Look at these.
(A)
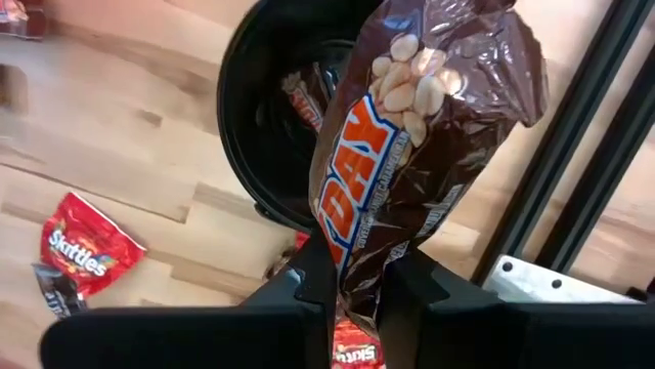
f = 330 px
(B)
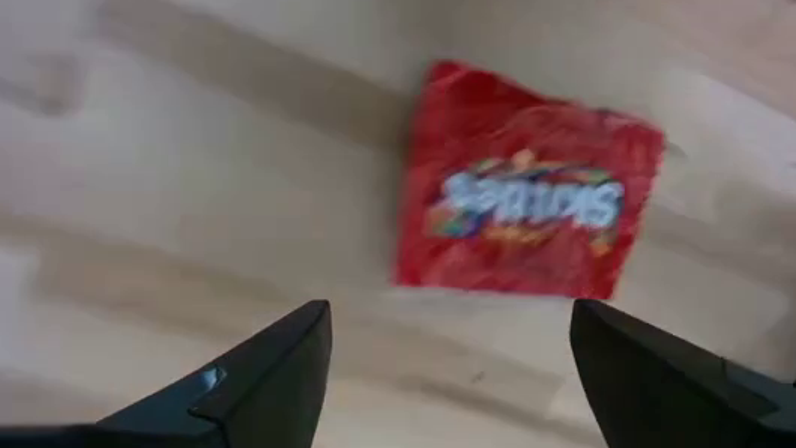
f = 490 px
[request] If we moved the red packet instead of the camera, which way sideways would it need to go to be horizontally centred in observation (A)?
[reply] right
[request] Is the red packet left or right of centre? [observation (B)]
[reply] right
